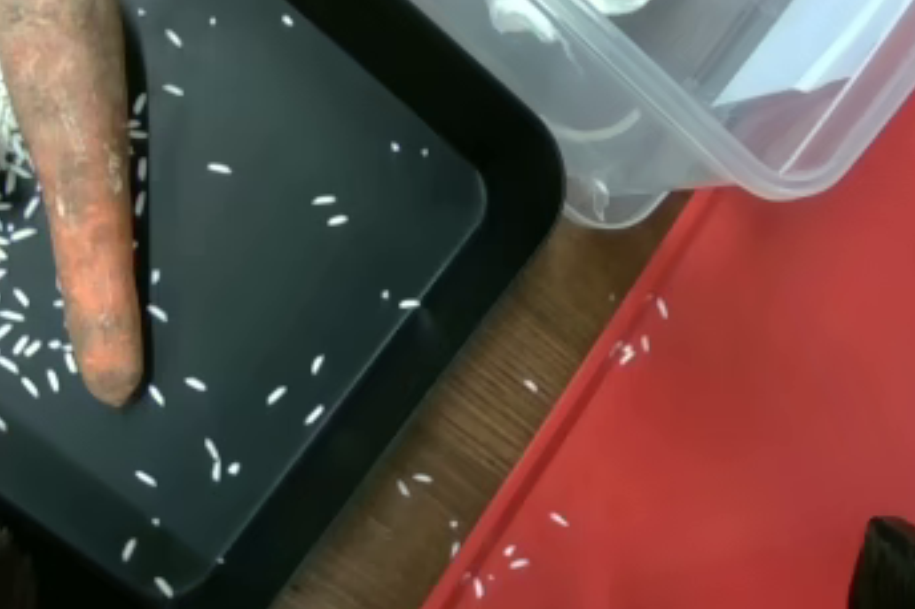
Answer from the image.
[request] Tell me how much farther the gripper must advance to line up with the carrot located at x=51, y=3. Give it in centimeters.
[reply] 15.5 cm
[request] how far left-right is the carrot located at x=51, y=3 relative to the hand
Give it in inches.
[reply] 3.9 in to the left
